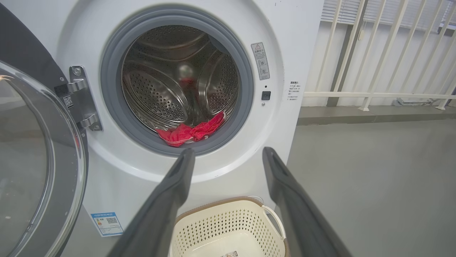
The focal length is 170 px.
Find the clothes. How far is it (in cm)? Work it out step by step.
Location: (190, 132)
Edges: (162, 139), (222, 123)
Span in pixels = √((222 - 162)² + (139 - 123)²) = 62 px
Actual span ≈ 17.7 cm
Distance from the camera = focal length · actual span / span in pixels = 170 · 17.7 / 62 = 48.5 cm
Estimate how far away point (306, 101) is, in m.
1.683
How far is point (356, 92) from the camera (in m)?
1.619
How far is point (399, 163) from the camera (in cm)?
102.0
